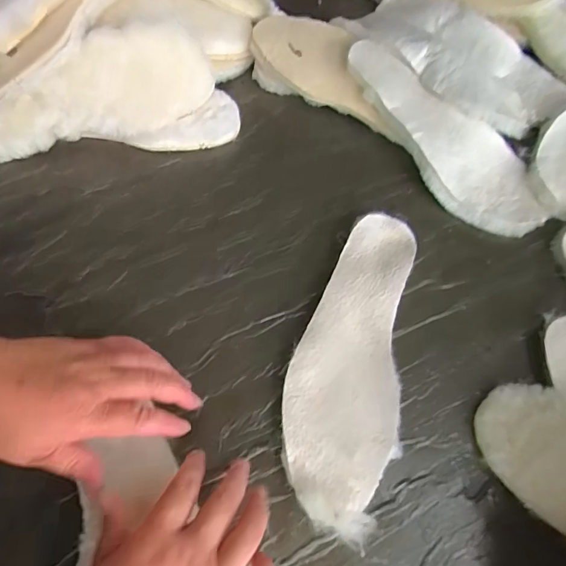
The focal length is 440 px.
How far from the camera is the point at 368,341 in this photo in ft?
1.276

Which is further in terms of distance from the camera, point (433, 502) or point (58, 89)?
point (58, 89)

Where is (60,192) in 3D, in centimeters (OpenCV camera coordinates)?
(-24.0, -9.7, 47.0)

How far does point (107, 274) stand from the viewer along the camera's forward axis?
43.0cm

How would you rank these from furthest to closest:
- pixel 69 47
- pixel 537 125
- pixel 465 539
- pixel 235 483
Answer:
pixel 537 125, pixel 69 47, pixel 465 539, pixel 235 483

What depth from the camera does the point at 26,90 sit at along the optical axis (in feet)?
1.378

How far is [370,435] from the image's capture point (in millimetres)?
353

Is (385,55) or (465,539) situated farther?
(385,55)

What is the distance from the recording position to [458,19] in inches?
20.75

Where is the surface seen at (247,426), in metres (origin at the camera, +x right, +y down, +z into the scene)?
(-0.031, 0.123, 0.373)

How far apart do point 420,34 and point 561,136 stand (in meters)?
0.193

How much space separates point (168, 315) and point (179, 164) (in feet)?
0.603

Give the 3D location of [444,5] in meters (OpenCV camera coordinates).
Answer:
(0.197, -0.340, 0.533)

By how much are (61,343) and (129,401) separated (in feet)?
0.215

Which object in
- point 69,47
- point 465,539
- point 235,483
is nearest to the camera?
point 235,483

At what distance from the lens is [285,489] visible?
352 millimetres

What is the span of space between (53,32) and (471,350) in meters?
0.499

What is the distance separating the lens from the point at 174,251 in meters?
0.440

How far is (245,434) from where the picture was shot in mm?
370

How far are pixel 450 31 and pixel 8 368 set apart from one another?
0.561m

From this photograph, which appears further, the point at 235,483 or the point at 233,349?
the point at 233,349

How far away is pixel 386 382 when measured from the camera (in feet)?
1.221

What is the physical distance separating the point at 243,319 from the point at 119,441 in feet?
0.485
